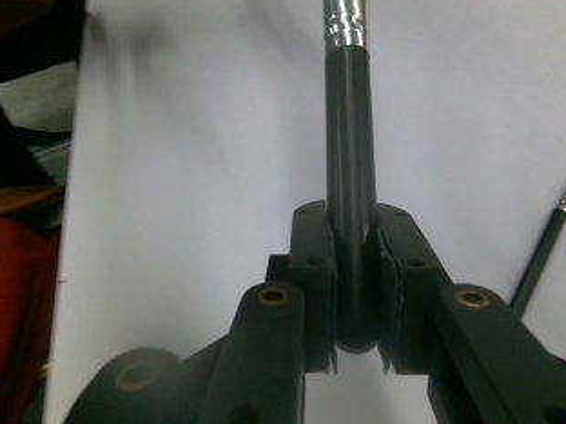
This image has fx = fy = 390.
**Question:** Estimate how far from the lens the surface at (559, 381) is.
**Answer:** 4.8 centimeters

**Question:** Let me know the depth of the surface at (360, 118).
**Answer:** 9.2 centimeters

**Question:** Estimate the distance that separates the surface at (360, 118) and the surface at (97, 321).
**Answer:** 15.0 centimeters

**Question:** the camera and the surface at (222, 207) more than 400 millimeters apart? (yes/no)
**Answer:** no

